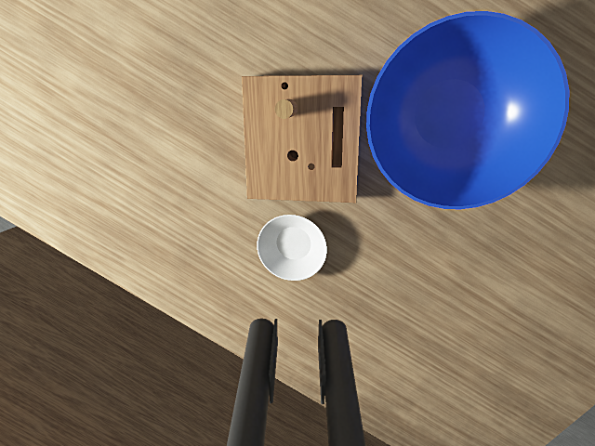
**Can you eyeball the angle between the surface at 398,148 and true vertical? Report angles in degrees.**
43 degrees.

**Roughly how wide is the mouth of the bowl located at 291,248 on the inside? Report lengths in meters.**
0.08 meters.

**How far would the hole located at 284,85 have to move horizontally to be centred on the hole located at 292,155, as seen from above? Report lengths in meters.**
0.07 meters.

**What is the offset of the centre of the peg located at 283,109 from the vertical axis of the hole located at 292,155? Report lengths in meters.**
0.05 meters.

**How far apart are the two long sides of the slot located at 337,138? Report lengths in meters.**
0.01 meters.

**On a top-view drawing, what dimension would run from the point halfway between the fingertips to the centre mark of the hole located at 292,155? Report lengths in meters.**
0.05 meters.

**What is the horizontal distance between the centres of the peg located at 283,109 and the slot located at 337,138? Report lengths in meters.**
0.06 meters.

